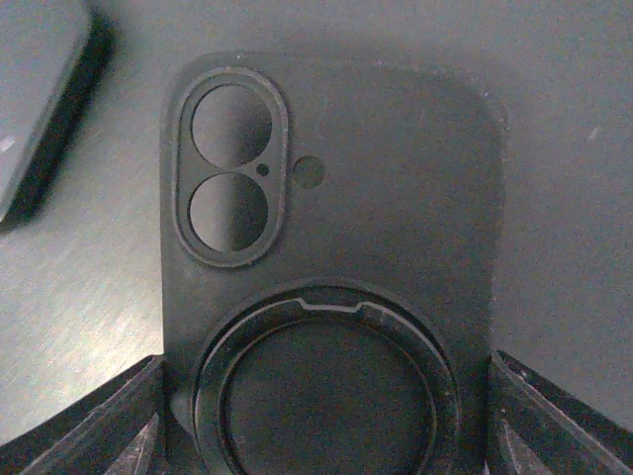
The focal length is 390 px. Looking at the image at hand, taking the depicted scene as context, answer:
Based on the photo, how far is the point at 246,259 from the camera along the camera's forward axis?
80 mm

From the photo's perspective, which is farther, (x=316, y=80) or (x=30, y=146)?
(x=30, y=146)

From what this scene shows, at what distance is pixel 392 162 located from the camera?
79 mm

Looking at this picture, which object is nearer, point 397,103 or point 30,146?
point 397,103

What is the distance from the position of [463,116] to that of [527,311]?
0.172ft

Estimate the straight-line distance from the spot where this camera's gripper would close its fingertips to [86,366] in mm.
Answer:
70

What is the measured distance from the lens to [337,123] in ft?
0.259

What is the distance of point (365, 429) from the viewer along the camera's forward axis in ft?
0.261

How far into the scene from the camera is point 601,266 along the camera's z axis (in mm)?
94

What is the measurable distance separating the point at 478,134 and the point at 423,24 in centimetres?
3.6

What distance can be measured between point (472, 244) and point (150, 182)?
83mm

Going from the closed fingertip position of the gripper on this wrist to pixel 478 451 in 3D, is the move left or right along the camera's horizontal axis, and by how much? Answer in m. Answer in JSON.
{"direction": "right", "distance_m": 0.032}

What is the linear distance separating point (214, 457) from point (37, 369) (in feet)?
0.228

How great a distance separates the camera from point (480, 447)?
0.080 metres

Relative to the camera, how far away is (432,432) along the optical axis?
0.079 metres

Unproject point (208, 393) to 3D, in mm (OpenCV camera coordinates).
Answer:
(-21, 32, 79)

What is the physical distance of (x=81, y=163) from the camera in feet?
0.352

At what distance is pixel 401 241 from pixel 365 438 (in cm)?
4.1

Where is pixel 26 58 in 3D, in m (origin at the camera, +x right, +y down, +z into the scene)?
(-0.077, -0.048, 0.103)

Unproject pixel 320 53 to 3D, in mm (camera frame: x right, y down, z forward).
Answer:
(2, -47, 99)

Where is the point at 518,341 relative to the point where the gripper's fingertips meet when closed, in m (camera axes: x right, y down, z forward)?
(0.050, -0.007, 0.002)

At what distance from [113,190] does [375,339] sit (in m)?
0.081

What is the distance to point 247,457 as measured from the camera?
0.262 ft

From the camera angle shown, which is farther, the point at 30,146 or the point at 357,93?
the point at 30,146
